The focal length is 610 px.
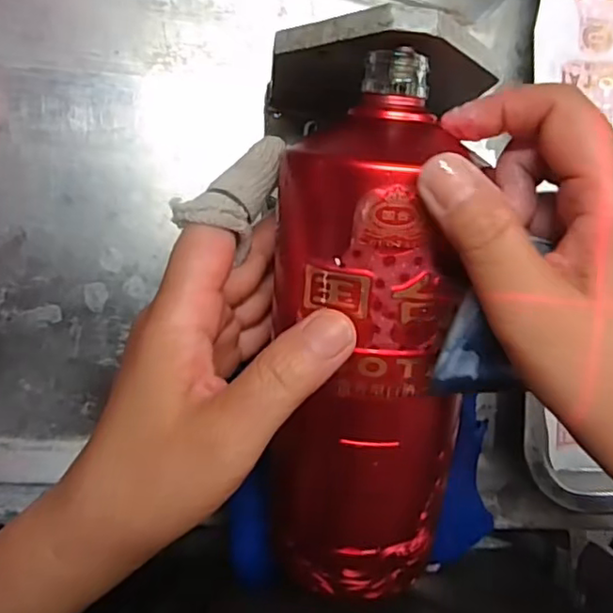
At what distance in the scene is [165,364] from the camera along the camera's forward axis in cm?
21.2

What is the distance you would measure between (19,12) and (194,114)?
0.105 m

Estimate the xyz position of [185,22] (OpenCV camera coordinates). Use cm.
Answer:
(-6.6, -16.1, 32.7)

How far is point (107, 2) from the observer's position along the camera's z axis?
323mm

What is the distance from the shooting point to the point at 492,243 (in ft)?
0.598

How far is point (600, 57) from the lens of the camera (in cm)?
33.3

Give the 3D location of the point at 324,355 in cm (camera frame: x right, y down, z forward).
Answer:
(0.7, 1.4, 20.3)

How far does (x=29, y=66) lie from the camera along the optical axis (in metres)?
0.319

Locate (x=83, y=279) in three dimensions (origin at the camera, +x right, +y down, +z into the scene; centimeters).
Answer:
(-11.8, -1.8, 33.2)

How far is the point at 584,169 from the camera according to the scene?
0.186 m

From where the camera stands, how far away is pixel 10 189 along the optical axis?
1.065 ft

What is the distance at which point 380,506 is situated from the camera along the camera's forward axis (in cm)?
25.6

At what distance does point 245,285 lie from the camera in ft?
0.834

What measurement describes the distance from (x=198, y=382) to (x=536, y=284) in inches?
4.66

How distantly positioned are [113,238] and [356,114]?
168 mm

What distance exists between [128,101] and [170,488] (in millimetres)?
216
